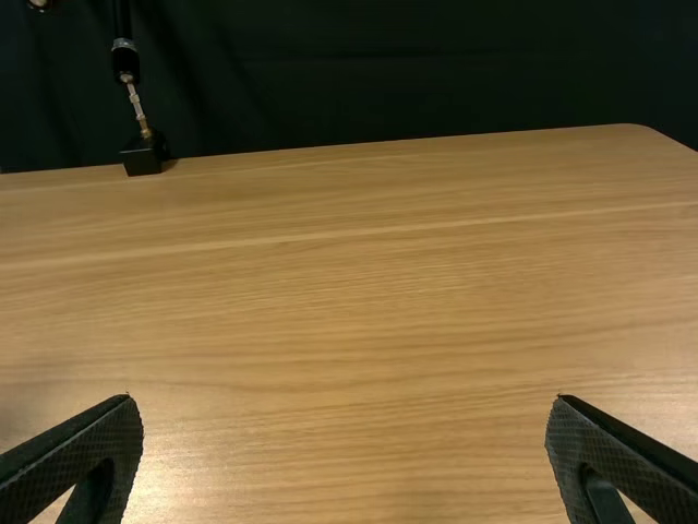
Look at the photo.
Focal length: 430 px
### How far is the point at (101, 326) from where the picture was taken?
about 0.332 m

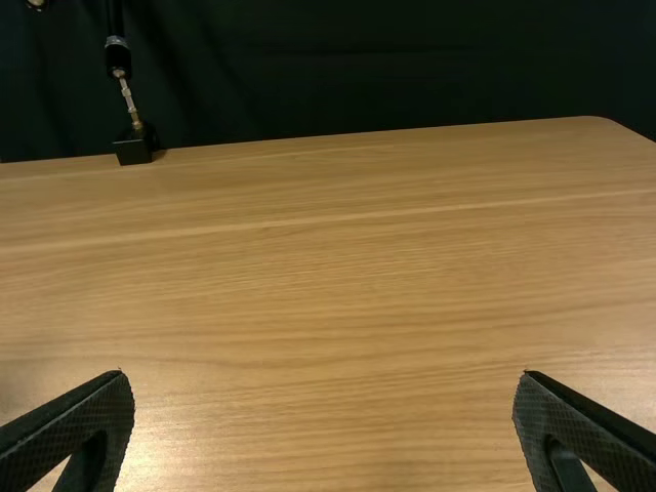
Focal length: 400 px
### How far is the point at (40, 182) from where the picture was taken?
about 0.534 m

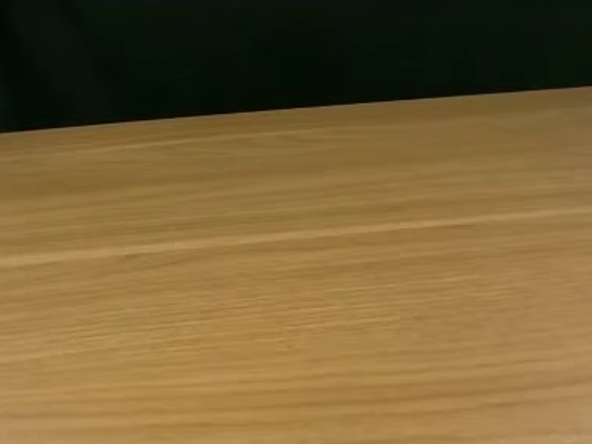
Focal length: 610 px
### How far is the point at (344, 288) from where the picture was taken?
about 0.375 m

